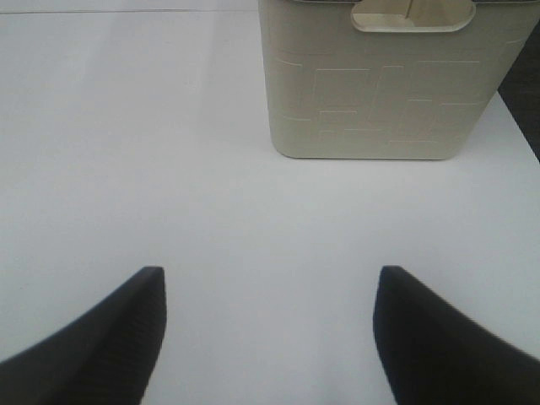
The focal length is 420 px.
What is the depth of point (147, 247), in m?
0.40
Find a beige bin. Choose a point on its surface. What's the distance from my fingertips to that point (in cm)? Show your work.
Where the fingertips would meet: pixel (270, 297), depth ~ 12.0 cm
Beige bin: pixel (388, 84), depth ~ 37.6 cm
Ahead = object depth - fingertip depth = 37.6 - 12.0 = 25.6 cm
Right of the fingertips ~ 10.5 cm
Down from the fingertips ~ -12.3 cm
Total distance = sqrt(ahead**2 + right**2 + down**2) = sqrt(25.6**2 + 10.5**2 + (-12.3)**2) = 30.3 cm
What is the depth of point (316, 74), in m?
0.37
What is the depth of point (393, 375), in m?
0.11
